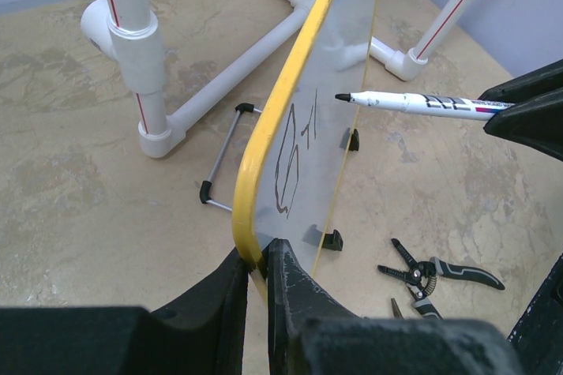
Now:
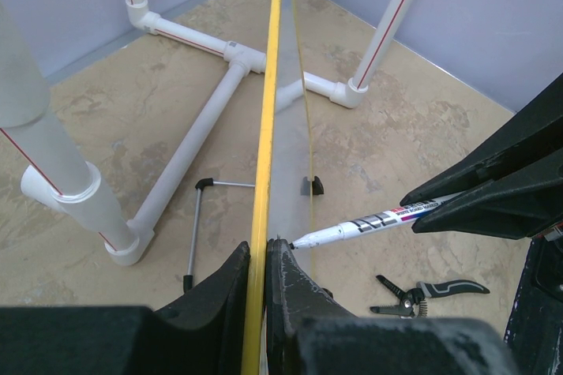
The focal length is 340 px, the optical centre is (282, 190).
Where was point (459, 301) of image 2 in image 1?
[470, 288]
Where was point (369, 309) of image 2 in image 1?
[377, 267]
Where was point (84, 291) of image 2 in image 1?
[107, 170]
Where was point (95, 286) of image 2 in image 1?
[119, 169]
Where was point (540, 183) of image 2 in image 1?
out of view
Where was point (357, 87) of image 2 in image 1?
[416, 57]
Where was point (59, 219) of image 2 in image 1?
[101, 101]
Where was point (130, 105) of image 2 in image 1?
[191, 21]
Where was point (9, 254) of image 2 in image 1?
[48, 119]
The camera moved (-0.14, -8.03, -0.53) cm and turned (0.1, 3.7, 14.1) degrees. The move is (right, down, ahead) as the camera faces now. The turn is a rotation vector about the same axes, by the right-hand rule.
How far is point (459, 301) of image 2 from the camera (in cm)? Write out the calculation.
Match in image 1: (470, 288)
Lens distortion: small
Without the rotation = (470, 288) rotated by (-0.1, -3.7, -14.1) degrees = (460, 241)
Shift in y = 241 - 301 = -60 px
Pixels from centre = 241 - 190 = 51 px
Depth = (focal length * move down - pixels from centre * move ahead) / shift = (340 * (-8.03) - 51 * (-0.53)) / (-60) = (-2730.2 - (-27.03)) / (-60) = -2703.17 / (-60) = 45.1 cm
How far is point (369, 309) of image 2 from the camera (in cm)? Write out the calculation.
Match in image 1: (377, 267)
Lens distortion: small
Without the rotation = (377, 267) rotated by (-0.1, -3.7, -14.1) degrees = (370, 244)
Shift in y = 244 - 309 = -65 px
Pixels from centre = 244 - 190 = 54 px
Depth = (focal length * move down - pixels from centre * move ahead) / shift = (340 * (-8.03) - 54 * (-0.53)) / (-65) = (-2730.2 - (-28.62)) / (-65) = -2701.58 / (-65) = 41.6 cm
